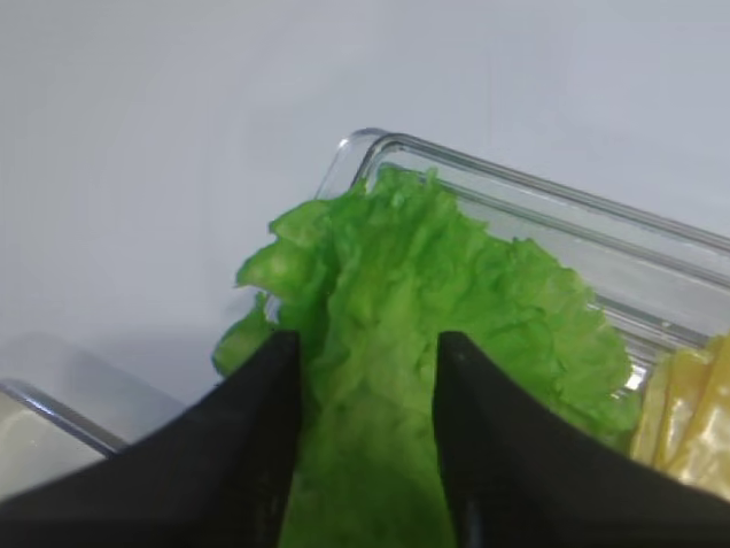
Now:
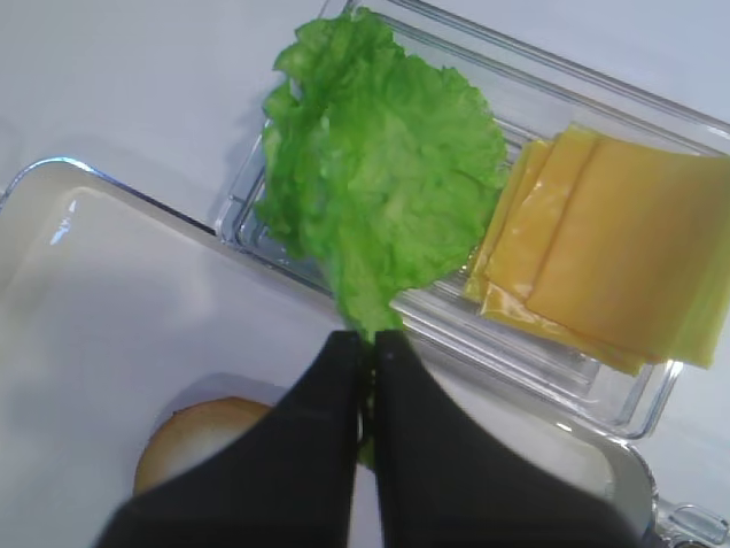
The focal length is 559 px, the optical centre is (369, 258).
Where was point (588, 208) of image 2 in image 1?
out of view
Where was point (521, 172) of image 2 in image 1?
[664, 405]
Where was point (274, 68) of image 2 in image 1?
[238, 284]
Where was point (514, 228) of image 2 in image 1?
hidden
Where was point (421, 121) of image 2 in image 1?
[487, 323]
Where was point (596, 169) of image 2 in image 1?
out of view
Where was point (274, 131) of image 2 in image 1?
hidden
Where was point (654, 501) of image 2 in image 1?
out of view
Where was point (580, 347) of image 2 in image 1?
out of view
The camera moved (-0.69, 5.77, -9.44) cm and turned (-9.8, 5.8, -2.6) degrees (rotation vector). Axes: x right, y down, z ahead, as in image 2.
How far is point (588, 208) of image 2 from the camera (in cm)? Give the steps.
Same point in image 1: out of view, so can't triangulate
Estimated depth ≈ 25.8 cm
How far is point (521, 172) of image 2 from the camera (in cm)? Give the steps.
Same point in image 1: (664, 405)
Lens distortion: small
Corrected for the turn = (664, 405) rotated by (9.8, -5.8, 2.6) degrees = (583, 313)
Shift in y = 313 - 172 = 141 px
Pixels from centre = 313 - 258 = 55 px
Depth = (focal length · move down - pixels from centre · move ahead) / shift = (559 · 5.77 - 55 · (-9.44)) / 141 = (3225.43 - (-519.2)) / 141 = 3744.63 / 141 = 26.6 cm
